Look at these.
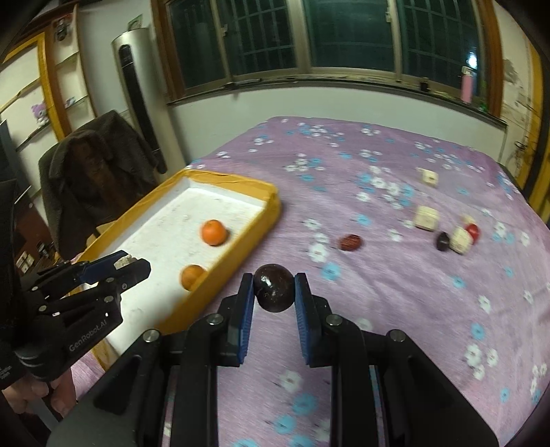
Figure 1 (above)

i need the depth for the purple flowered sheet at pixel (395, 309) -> 17.0 cm
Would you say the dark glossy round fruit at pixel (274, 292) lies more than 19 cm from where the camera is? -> nope
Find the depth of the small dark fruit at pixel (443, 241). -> 19.8 cm
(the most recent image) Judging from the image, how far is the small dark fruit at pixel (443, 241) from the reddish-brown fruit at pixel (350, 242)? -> 12.7 cm
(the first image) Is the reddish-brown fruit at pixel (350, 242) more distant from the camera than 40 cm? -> nope
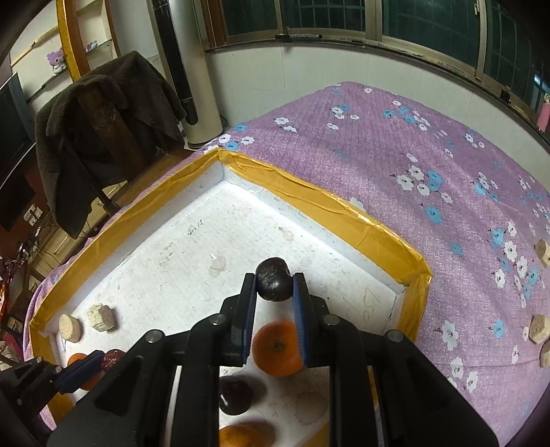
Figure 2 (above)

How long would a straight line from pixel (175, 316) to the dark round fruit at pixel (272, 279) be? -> 8.8 cm
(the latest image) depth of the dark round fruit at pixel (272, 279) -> 10.7 cm
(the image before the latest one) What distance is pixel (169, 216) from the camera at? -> 32.9 cm
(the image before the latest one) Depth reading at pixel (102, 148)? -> 66.6 cm
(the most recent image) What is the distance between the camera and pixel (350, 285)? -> 14.0 cm
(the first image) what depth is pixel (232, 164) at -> 42.1 cm
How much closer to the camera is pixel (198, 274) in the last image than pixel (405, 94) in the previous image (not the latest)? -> 65.1 cm
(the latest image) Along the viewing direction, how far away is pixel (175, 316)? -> 13.6 cm
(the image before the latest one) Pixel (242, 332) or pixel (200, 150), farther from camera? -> pixel (200, 150)
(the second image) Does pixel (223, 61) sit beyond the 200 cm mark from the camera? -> nope
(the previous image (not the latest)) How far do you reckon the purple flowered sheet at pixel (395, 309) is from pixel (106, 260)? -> 27.3 cm
